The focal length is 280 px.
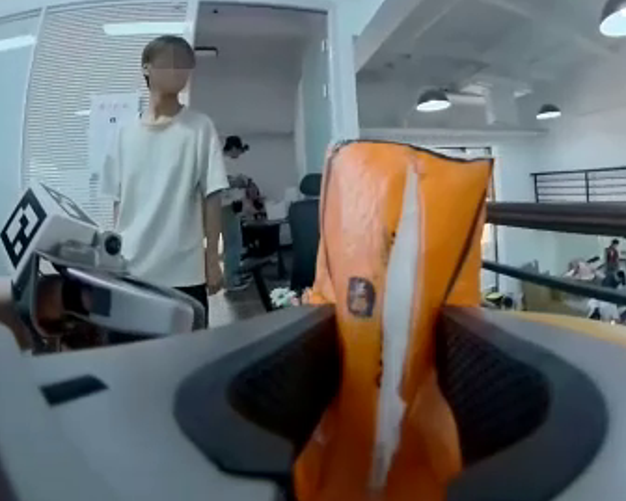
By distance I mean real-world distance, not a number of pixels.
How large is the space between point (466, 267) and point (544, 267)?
691.2cm

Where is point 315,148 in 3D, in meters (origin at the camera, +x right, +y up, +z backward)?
(0.000, 0.733, -1.966)

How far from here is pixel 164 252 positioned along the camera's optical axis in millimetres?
1127

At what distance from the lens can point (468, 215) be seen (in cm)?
9.8

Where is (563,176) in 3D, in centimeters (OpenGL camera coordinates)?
(496.9, 121.0, -406.5)

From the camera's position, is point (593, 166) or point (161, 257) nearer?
point (161, 257)

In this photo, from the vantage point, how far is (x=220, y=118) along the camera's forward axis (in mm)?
3538

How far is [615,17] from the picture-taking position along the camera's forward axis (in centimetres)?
65.3

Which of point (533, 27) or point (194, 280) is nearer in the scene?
point (194, 280)

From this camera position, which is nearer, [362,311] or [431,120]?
[362,311]

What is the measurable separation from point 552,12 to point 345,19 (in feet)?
10.825

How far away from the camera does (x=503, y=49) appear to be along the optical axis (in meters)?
2.914

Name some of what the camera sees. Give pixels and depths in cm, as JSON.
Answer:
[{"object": "packet", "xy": [392, 313], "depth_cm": 10.8}]

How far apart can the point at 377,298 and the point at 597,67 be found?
627.6cm

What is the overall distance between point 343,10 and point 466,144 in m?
4.213

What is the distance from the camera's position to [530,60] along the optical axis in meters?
3.093

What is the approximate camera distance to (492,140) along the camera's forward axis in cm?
449.7

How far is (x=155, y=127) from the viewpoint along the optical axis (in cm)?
99.4
